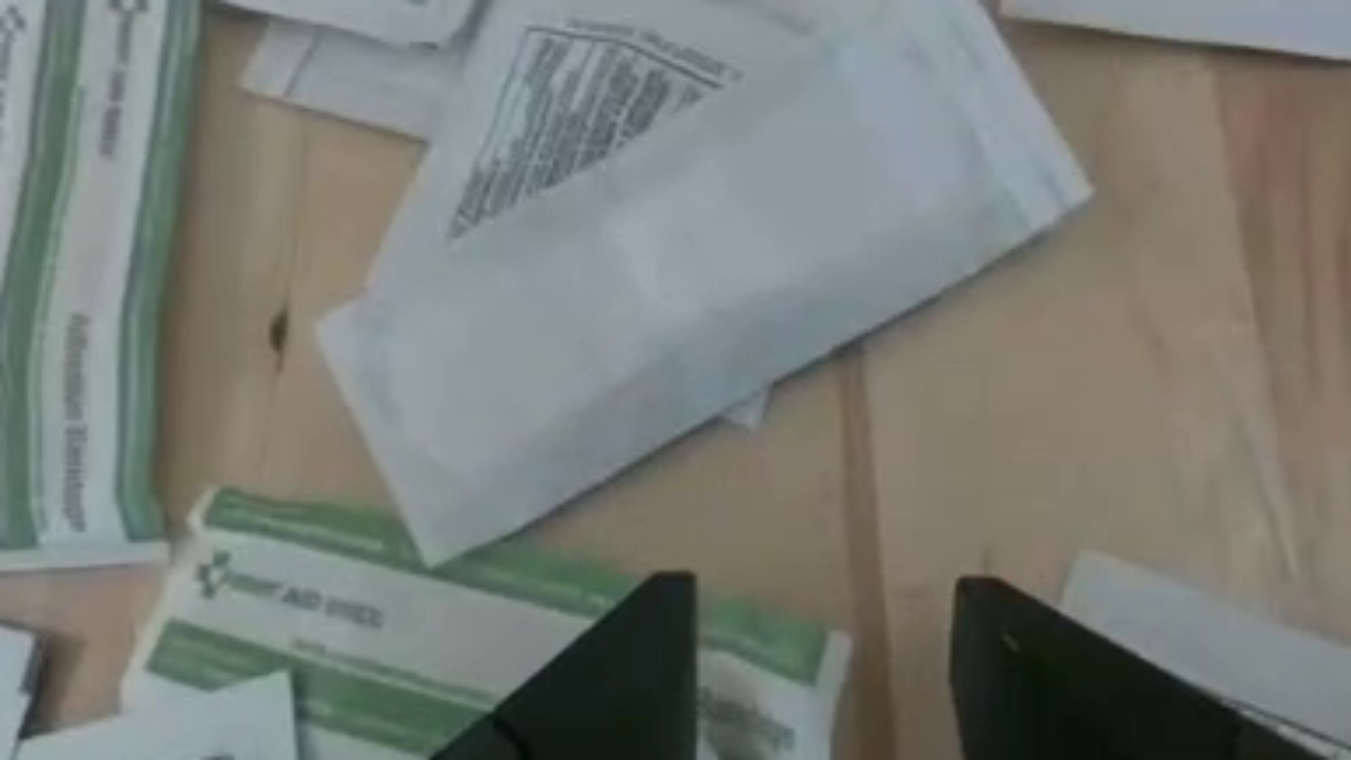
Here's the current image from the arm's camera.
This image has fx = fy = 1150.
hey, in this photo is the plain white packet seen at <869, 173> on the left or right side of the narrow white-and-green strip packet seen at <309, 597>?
Right
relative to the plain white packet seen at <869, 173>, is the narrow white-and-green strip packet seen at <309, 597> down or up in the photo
Down
